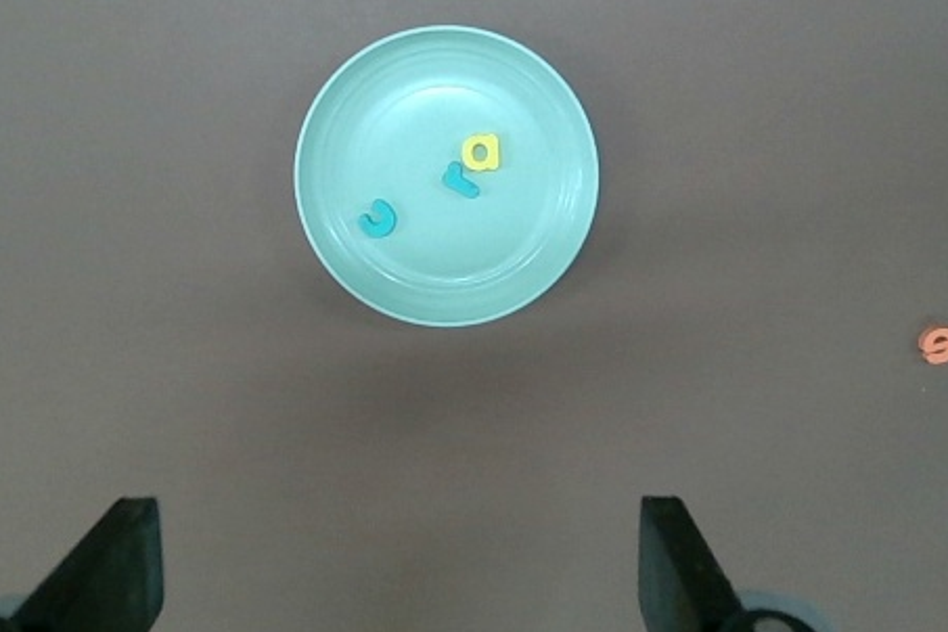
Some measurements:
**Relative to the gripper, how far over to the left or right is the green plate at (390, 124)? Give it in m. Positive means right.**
-0.033

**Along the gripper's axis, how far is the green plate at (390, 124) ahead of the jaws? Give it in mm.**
384

